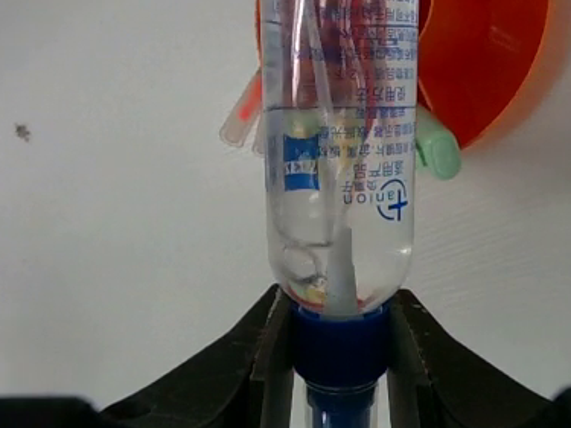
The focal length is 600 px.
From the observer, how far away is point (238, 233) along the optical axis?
1.481 ft

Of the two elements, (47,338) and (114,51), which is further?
(47,338)

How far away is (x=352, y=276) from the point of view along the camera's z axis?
119 millimetres

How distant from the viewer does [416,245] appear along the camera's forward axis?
0.379 m

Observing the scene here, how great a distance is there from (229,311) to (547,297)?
233 mm

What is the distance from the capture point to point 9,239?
0.592 m

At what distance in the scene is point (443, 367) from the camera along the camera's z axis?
8.8cm

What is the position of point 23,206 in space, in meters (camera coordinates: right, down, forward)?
(-0.241, -0.007, 0.576)

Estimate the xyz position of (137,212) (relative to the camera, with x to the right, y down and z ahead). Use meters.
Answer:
(-0.119, -0.001, 0.501)

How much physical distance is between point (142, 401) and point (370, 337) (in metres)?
0.056

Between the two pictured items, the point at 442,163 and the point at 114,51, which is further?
the point at 114,51

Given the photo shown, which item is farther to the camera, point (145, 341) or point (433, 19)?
point (145, 341)

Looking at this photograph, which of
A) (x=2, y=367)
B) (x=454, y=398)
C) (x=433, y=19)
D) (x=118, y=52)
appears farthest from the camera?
(x=2, y=367)

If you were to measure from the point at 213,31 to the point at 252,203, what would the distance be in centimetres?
12.8

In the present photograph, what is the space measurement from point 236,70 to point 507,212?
0.704 feet

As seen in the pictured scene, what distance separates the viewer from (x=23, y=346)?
0.600 metres

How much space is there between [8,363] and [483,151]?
0.507 m

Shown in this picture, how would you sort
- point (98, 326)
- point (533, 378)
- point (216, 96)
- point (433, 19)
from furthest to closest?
1. point (98, 326)
2. point (216, 96)
3. point (533, 378)
4. point (433, 19)

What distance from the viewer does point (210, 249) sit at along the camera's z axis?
466 millimetres

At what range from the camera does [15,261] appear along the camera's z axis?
1.937 ft

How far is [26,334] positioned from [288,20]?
22.13 inches

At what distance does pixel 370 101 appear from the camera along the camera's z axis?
0.112 meters

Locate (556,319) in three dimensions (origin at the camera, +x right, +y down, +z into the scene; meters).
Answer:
(0.159, 0.062, 0.338)
